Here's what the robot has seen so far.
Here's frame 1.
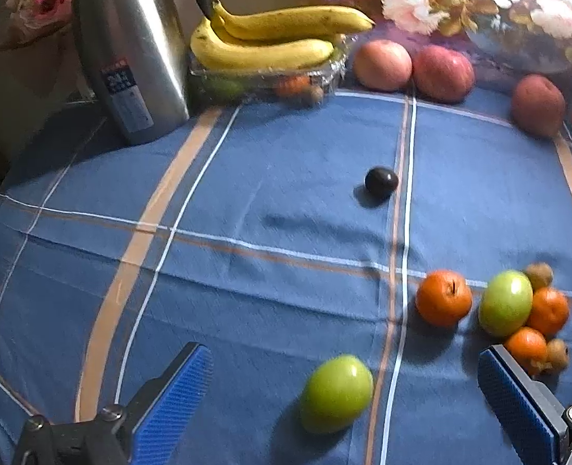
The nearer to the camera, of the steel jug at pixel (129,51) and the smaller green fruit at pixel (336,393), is the smaller green fruit.
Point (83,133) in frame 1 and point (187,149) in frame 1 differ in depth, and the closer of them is point (187,149) in frame 1.
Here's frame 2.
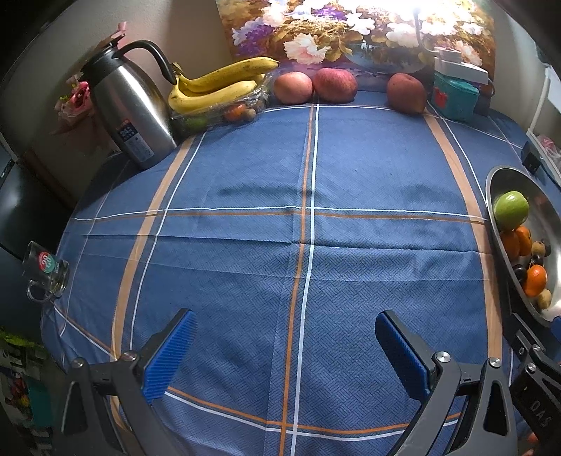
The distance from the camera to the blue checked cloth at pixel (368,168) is 236 mm.
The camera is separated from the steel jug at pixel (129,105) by 229 mm.
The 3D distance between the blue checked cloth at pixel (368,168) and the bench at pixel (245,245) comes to 172 mm.
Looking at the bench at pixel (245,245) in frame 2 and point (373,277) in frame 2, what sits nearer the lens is point (373,277) in frame 2.
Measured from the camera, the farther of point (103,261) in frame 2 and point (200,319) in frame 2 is point (103,261) in frame 2.
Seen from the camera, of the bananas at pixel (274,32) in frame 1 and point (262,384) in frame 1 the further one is the bananas at pixel (274,32) in frame 1.
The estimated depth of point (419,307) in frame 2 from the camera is 160 mm.
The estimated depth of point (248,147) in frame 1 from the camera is 325 mm.
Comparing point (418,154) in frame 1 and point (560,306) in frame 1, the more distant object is point (418,154) in frame 1.
